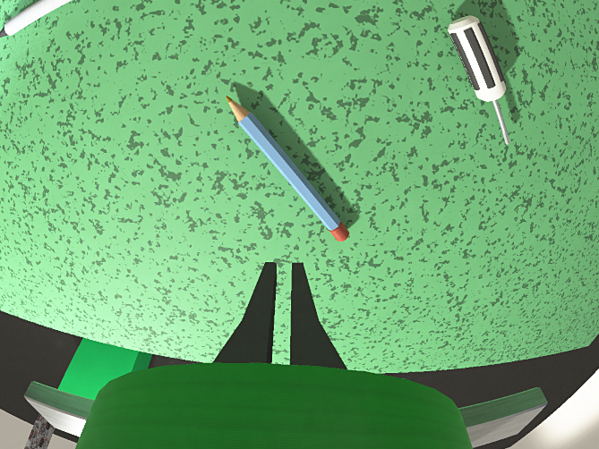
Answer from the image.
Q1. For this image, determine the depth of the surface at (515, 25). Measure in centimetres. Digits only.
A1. 15

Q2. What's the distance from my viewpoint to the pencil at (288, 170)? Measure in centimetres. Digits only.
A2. 19

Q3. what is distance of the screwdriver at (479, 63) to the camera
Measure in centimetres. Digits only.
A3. 15

